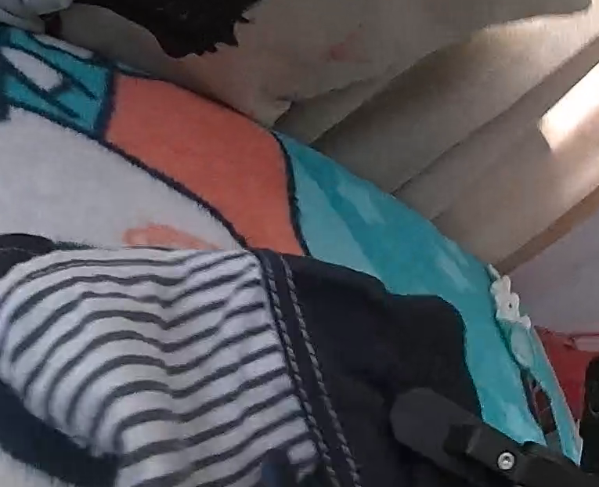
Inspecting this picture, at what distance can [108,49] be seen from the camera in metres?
0.26

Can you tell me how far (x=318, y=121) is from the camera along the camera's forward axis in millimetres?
406

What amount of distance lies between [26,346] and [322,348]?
0.272 feet

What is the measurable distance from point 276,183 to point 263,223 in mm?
49

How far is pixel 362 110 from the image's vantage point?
0.43 metres

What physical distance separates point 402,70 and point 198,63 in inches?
7.31

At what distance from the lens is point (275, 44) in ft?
0.88

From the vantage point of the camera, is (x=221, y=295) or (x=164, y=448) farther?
(x=221, y=295)

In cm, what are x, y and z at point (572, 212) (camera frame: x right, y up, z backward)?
(41.5, 6.5, -64.3)

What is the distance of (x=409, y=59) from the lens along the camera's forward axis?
319 millimetres

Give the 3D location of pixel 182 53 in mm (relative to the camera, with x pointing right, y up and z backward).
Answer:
(-62, 114, -263)

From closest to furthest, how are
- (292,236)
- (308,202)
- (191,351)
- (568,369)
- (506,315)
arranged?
1. (191,351)
2. (292,236)
3. (308,202)
4. (506,315)
5. (568,369)

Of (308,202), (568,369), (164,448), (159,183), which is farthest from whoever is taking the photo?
(568,369)

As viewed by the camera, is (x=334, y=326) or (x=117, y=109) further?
(x=117, y=109)

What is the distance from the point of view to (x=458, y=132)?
0.44 metres

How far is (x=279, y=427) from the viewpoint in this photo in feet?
0.40

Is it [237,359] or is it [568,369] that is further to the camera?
[568,369]

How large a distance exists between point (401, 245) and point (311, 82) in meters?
0.16

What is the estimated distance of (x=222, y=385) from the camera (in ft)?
0.39

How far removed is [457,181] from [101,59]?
1.323ft

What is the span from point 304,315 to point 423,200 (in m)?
0.43

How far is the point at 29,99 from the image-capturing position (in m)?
0.19

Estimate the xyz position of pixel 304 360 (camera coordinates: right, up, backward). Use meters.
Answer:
(0.002, -0.033, -0.134)
